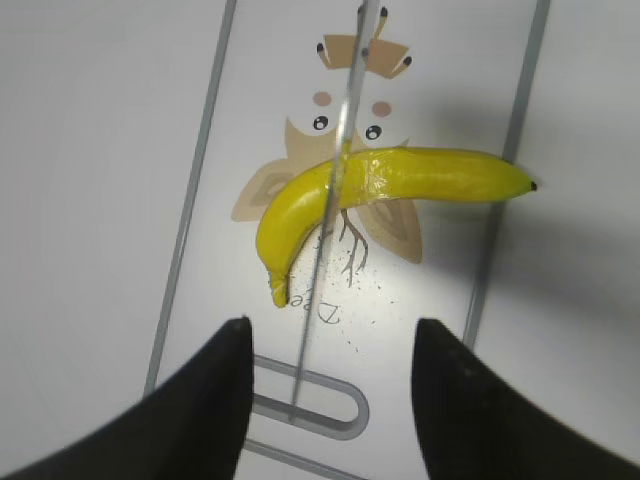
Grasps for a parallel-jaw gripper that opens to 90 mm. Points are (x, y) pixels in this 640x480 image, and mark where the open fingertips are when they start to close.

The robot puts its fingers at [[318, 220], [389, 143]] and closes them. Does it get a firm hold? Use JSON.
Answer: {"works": false, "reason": "finger_hits_object"}

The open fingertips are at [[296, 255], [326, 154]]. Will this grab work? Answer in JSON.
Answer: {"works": false, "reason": "finger_hits_object"}

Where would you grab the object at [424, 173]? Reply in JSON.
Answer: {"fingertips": [[340, 139], [380, 220]]}

